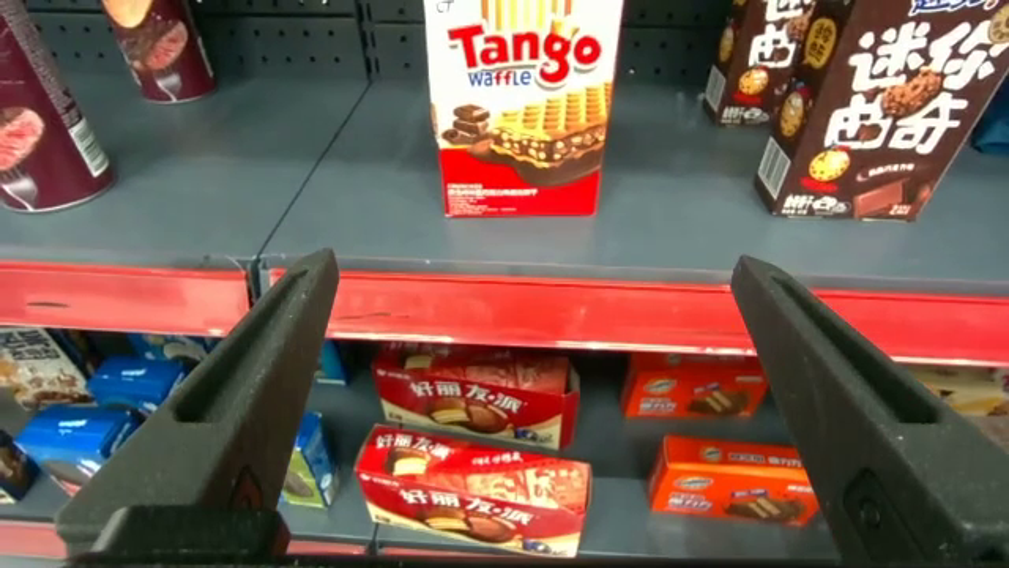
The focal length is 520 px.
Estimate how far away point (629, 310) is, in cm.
27.5
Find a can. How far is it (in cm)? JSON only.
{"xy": [155, 32], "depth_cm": 41.5}
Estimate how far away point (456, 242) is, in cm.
29.5
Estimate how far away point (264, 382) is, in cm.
8.3
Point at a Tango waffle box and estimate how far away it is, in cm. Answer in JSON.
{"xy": [489, 496], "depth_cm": 47.8}
